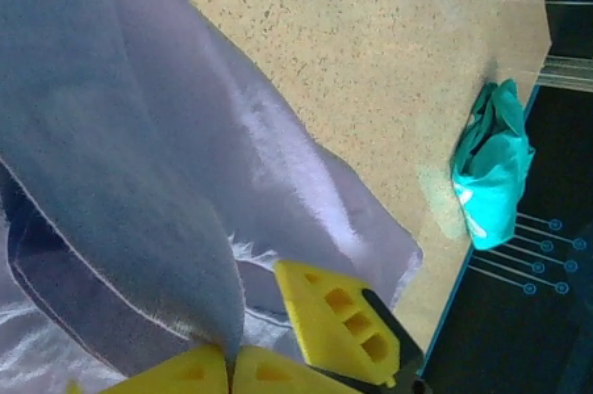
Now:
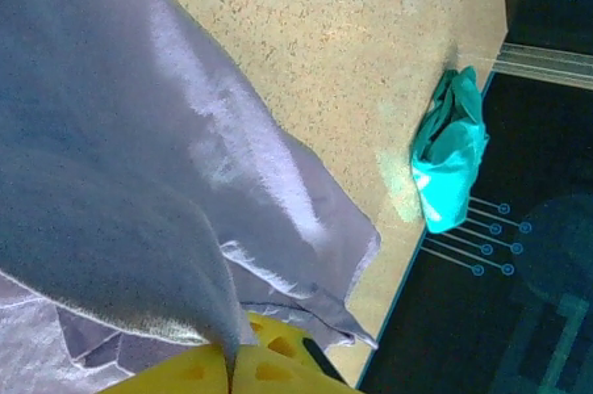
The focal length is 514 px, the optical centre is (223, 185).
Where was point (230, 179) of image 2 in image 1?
[265, 189]
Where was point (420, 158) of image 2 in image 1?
[461, 172]
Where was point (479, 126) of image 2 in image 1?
[522, 139]
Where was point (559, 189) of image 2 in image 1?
out of view
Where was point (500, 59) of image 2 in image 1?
[544, 72]
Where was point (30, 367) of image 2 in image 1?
[77, 364]
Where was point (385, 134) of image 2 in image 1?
[423, 148]
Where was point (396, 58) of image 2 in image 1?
[431, 72]
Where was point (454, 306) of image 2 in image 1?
[505, 326]
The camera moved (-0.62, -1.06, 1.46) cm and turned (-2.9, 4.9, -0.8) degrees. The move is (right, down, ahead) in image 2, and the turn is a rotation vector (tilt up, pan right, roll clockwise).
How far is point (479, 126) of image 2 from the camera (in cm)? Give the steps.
In image 1: (522, 139)
Lens distortion: small
Corrected for the turn = (522, 139) rotated by (2.9, -4.9, 0.8) degrees = (468, 119)
Disparity in x = 468 - 479 = -11 px
Pixels from centre = 468 - 223 = 245 px
Depth = (focal length * move right - pixels from centre * move ahead) / disparity = (514 * (-0.62) - 245 * 1.46) / (-11) = (-318.68 - 357.7) / (-11) = -676.38 / (-11) = 61.5 cm
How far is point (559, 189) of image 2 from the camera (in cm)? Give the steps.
In image 1: out of view, so can't triangulate
Estimated depth: about 80.3 cm
